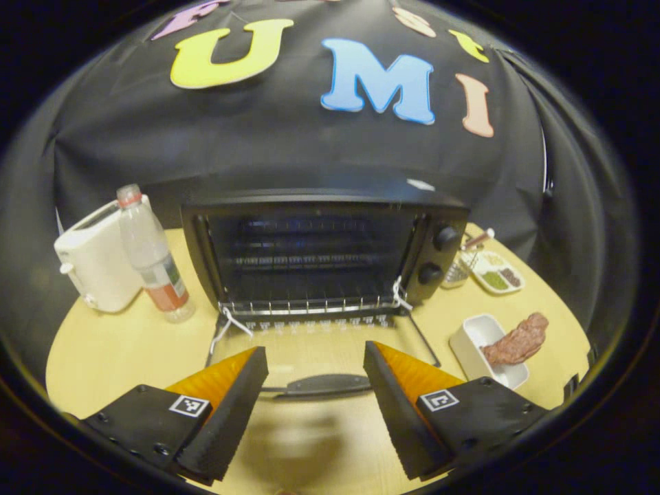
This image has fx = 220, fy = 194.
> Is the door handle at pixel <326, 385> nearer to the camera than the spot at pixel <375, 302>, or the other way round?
The door handle at pixel <326, 385>.
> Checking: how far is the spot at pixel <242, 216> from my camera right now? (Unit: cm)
22.2 cm.
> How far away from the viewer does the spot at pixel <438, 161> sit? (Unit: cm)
58.4 cm.
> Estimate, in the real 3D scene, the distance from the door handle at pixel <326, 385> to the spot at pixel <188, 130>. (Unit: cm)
63.7 cm.
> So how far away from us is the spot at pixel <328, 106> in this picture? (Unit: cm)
44.5 cm.
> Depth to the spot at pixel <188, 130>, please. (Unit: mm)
386 mm.
